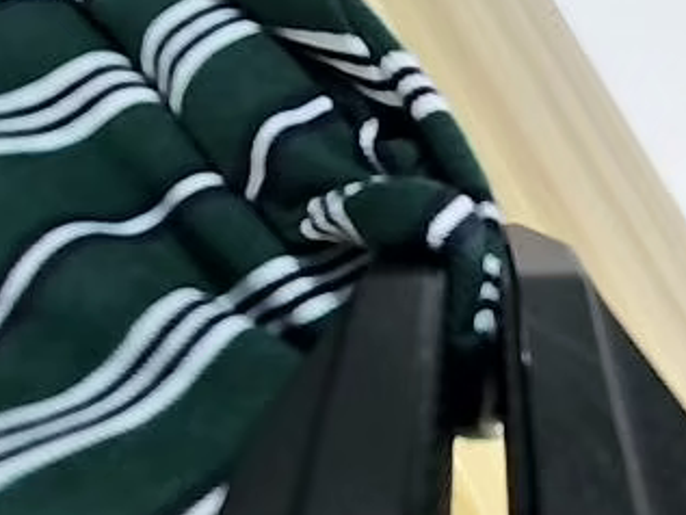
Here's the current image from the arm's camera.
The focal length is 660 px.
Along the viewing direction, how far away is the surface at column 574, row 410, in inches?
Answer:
Approximately 2.4 inches
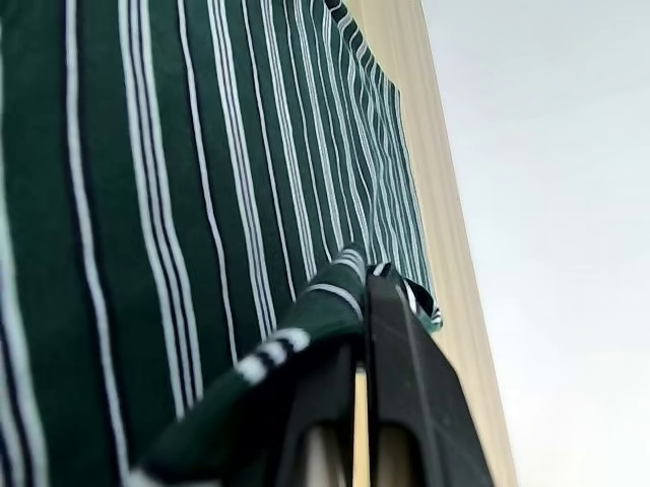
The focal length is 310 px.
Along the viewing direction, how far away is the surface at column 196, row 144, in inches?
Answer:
Approximately 5.2 inches
